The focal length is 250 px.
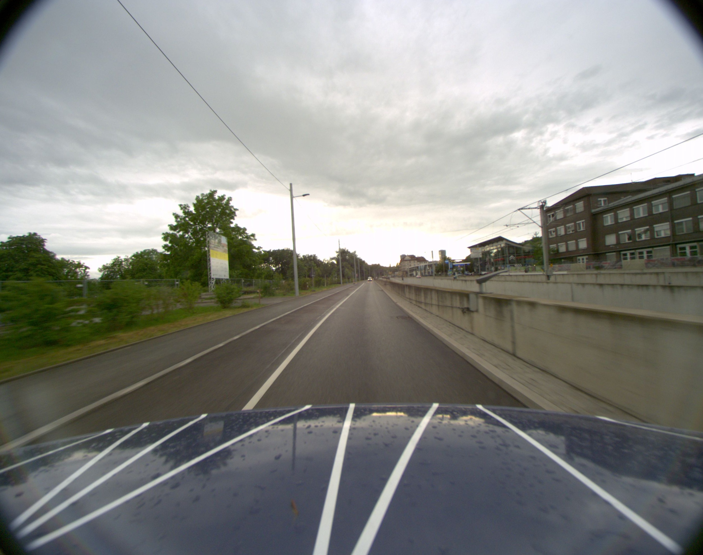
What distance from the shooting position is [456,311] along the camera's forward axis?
257 inches

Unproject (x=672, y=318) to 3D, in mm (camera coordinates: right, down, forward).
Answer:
(12304, 1474, 9507)

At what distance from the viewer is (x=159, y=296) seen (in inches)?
382

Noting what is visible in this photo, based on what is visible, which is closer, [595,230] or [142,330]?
[142,330]

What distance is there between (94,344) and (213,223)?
35294mm

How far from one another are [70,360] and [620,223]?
68060 millimetres

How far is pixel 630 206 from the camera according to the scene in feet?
139

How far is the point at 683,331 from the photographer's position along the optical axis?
30.2 ft

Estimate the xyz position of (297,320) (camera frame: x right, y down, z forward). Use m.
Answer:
(-2.24, 1.64, 10.07)

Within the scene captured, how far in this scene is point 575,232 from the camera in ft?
173

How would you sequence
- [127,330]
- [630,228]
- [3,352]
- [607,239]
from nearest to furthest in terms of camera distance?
[3,352] → [127,330] → [630,228] → [607,239]

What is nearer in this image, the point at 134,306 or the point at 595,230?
the point at 134,306

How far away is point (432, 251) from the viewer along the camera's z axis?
6085cm

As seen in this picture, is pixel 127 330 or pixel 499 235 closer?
pixel 127 330

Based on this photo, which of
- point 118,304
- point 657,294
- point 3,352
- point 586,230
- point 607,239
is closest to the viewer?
point 3,352

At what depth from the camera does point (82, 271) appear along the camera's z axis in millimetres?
70516

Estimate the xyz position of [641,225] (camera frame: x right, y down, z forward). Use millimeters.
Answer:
(47970, -9098, 41008)

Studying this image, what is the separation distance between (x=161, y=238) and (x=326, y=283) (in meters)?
29.1

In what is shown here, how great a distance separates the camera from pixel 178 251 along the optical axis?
38850 mm

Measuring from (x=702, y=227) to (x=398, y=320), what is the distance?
52.7 meters

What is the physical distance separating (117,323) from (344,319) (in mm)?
7328

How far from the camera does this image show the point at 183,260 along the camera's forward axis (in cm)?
3769

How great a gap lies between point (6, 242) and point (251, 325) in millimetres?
69310
